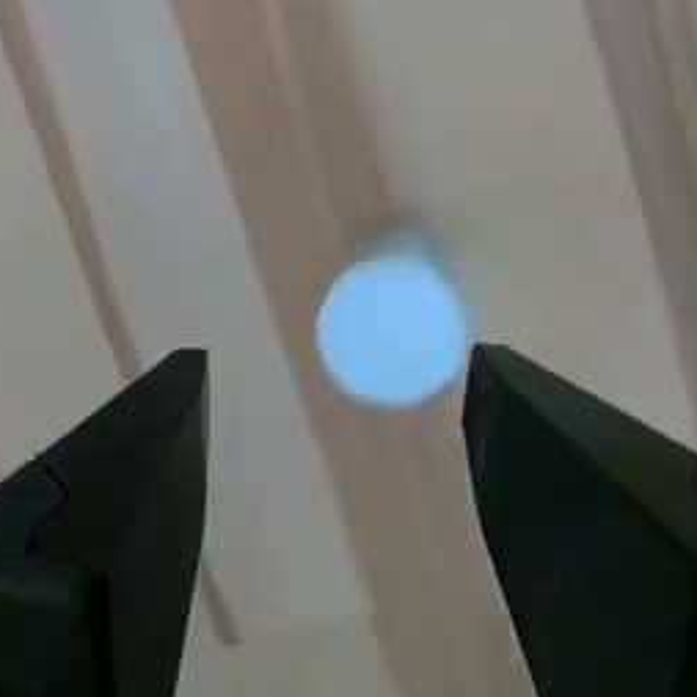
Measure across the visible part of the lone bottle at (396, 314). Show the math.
Actual span ≈ 2.6 cm
Endpoints: (315, 342), (459, 294)
Apparent span = sqrt((459 - 315)^2 + (342 - 294)^2) = 152 px
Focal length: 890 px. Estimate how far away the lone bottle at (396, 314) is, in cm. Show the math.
Distance from the camera = focal length * actual span / apparent span = 890 * 2.6 / 152 = 15.2 cm
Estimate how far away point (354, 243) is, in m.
0.211
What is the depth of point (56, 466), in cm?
7.2
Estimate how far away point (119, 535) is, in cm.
6.2
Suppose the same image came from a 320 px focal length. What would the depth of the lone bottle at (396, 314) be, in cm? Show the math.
Distance from the camera = focal length * actual span / apparent span = 320 * 2.6 / 152 = 5.5 cm
